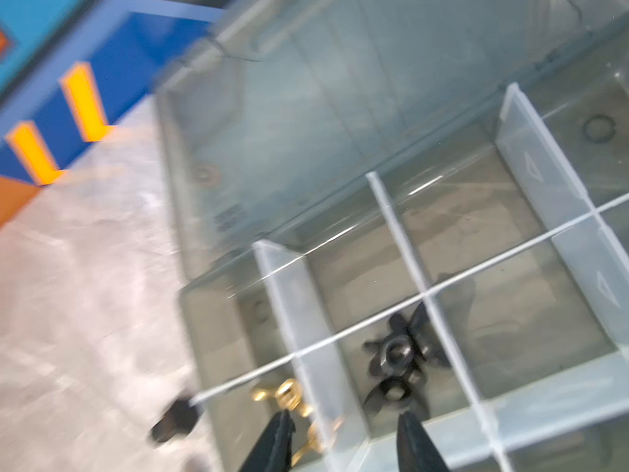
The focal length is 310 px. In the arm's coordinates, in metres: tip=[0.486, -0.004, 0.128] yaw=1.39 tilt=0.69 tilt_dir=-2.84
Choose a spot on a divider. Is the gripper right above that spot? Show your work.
Divider: at (322, 381)
Spot straight below the gripper: (396, 367)
Error right in the image: about -0.037 m
Error up in the image: about -0.006 m
Image right, in the arm's axes = (cos(yaw), sin(yaw)) = (cos(1.39), sin(1.39)) = (0.180, 0.984)
Image up, in the arm's axes = (-sin(yaw), cos(yaw)) = (-0.984, 0.180)
Move = error right * image right + error up * image up = -0.037 * (0.180, 0.984) + (-0.006) * (-0.984, 0.180) = (-0.001, -0.037) m
Goal = tip + move = (0.486, -0.004) + (-0.001, -0.037) = (0.485, -0.041) m
Distance to move = sqrt((-0.001)^2 + (-0.037)^2) = 0.037 m
Lined up (within 0.02 m)? 0.037 >= 0.02, so no
